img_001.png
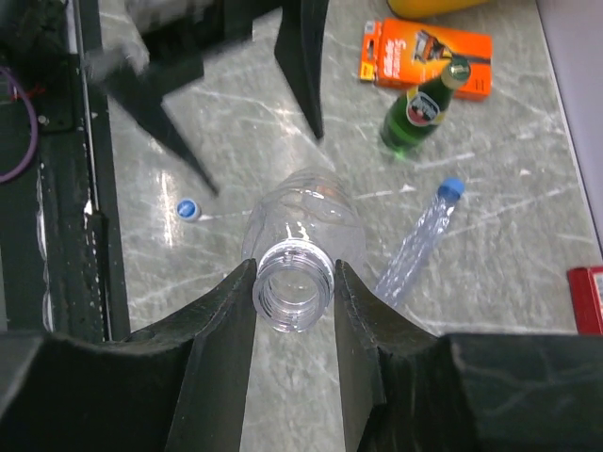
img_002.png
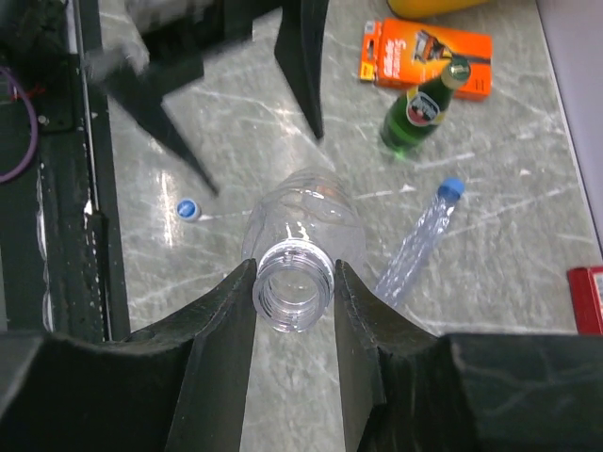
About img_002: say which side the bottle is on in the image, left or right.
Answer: Right.
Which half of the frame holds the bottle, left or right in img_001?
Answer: Right.
